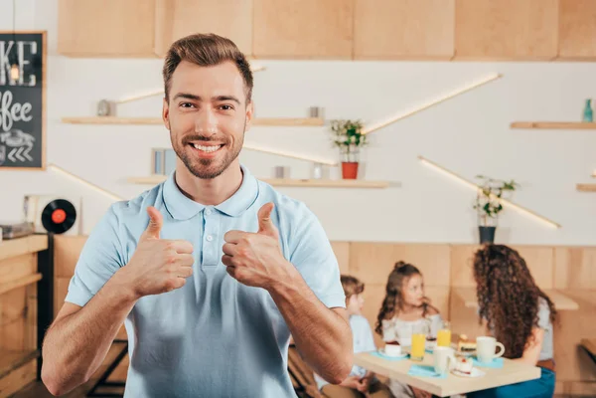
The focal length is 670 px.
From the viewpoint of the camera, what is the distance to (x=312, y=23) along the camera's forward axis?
423 centimetres

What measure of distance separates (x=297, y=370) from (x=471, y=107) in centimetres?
208

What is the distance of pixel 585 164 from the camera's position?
4.54 metres

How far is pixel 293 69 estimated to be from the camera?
4.57 meters

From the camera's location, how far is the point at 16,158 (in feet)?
15.2

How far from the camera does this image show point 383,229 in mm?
4586

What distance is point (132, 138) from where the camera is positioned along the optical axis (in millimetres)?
4637

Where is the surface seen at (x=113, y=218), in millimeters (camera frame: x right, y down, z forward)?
(-375, 39, 1371)

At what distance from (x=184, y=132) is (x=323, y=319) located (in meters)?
0.44

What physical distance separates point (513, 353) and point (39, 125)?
3375 mm

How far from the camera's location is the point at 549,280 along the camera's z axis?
4.34m

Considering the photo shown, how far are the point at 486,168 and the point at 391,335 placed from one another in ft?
4.79

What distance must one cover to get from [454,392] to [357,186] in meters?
2.08

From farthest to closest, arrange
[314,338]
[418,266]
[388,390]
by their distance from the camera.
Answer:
[418,266]
[388,390]
[314,338]

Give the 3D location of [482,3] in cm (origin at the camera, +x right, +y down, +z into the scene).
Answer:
(116, -123, 425)

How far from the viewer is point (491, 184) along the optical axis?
14.9 feet

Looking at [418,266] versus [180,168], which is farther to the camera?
[418,266]

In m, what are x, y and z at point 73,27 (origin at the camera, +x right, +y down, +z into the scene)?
(-1.42, -1.08, 4.27)

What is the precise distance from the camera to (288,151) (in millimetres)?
4578

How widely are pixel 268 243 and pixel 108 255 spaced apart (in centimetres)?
36

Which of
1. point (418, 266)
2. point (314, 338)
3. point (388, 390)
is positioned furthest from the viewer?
point (418, 266)

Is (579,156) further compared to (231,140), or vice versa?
(579,156)

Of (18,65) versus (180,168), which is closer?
(180,168)
